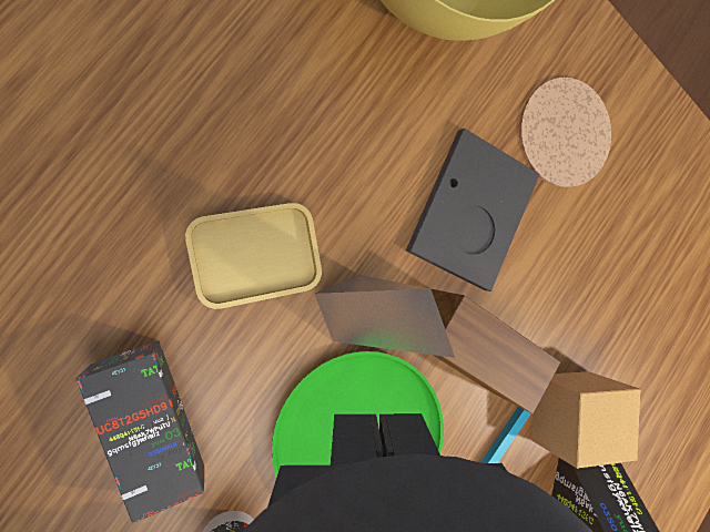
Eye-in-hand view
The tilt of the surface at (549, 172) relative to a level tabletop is 1 degree.
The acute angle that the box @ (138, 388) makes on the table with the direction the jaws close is 73 degrees.
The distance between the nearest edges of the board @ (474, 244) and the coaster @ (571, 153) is 0.004 m.
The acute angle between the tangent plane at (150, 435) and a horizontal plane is 0 degrees.
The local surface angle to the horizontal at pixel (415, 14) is 81 degrees.
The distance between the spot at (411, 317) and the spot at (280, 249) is 0.131 m.
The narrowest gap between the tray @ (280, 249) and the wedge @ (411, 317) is 0.007 m.
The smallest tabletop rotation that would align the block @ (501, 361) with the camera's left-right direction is 33 degrees.
